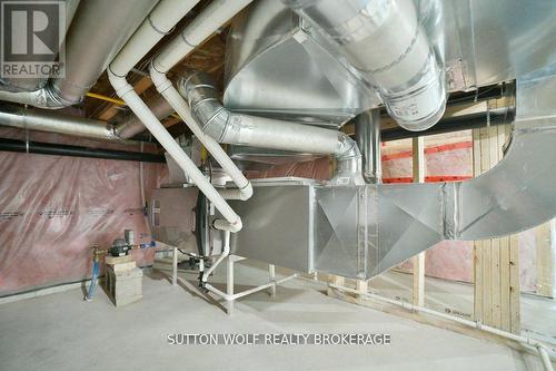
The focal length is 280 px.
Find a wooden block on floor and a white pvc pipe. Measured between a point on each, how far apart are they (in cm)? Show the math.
Wooden block on floor: pixel (123, 284), depth: about 269.3 cm
White pvc pipe: pixel (175, 152), depth: about 175.0 cm
Difference in the image plane: about 142.0 cm
Depth difference = 269.3 - 175.0 = 94.3 cm
Total distance = sqrt(difference in the image plane^2 + depth difference^2) = sqrt(142.0^2 + 94.3^2) = 170.5 cm
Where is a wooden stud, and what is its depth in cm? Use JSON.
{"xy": [495, 251], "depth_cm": 215.2}
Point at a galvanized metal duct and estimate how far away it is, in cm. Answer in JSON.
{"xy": [267, 129], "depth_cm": 164.0}
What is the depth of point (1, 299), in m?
2.667
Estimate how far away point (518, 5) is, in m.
0.978
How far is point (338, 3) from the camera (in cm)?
82.2
